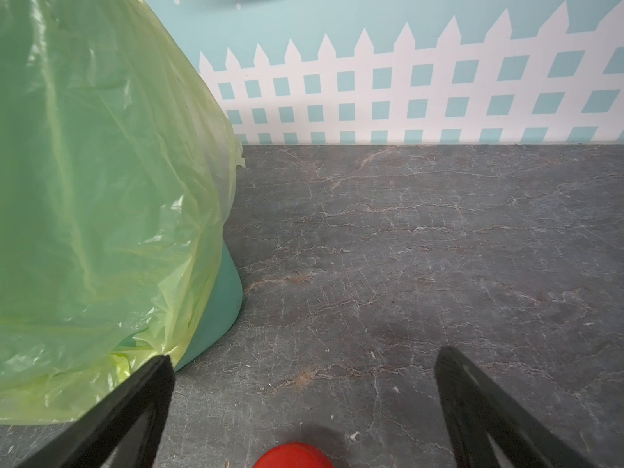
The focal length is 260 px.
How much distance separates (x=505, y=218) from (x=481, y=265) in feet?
0.27

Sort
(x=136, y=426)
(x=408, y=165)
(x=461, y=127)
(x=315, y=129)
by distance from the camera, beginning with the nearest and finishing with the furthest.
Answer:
(x=136, y=426)
(x=408, y=165)
(x=461, y=127)
(x=315, y=129)

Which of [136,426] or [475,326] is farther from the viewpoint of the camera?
[475,326]

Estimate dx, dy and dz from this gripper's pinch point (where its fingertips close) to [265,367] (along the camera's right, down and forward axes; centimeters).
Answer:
(-4.0, 6.9, 15.1)

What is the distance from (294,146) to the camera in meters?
0.51

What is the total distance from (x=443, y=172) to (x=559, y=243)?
15.6 cm

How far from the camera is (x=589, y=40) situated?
354 millimetres

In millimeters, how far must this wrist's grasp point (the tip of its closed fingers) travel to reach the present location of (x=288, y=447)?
125

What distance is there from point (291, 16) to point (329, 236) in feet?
1.11

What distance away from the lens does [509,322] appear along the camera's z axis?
249 millimetres

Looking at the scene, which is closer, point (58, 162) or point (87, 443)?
point (87, 443)

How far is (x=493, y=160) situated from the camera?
39.9cm

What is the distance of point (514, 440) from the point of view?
66mm

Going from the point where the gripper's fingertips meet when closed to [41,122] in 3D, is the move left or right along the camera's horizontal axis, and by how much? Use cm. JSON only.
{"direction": "left", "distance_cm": 10.1}

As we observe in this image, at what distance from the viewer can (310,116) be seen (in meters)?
0.51

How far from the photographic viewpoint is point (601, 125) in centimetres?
41.4

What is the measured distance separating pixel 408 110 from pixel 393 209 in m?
0.21

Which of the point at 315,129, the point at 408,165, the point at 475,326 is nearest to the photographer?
the point at 475,326

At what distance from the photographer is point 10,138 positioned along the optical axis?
0.09 m

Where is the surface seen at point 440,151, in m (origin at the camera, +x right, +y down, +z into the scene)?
(0.206, -0.125, 0.431)

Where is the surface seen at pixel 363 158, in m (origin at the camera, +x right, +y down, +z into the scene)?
(0.086, -0.121, 0.448)

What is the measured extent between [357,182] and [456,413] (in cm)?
34.7

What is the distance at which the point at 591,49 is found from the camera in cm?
35.9

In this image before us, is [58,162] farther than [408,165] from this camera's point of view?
No

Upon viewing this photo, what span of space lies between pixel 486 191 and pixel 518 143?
0.17 m

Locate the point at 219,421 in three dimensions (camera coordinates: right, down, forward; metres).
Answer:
(-0.080, 0.149, 0.224)

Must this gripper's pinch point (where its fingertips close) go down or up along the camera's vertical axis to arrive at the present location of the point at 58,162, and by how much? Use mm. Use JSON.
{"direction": "up", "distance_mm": 75}
